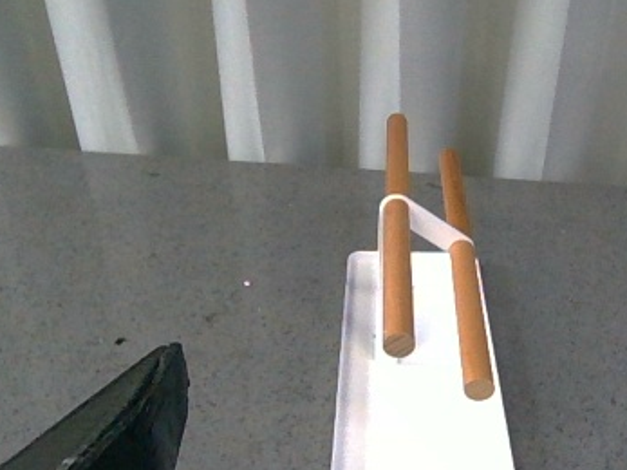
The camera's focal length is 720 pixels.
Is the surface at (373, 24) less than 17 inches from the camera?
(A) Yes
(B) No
B

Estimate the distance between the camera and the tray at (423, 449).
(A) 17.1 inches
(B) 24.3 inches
A

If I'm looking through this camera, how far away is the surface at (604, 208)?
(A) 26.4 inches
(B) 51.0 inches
A

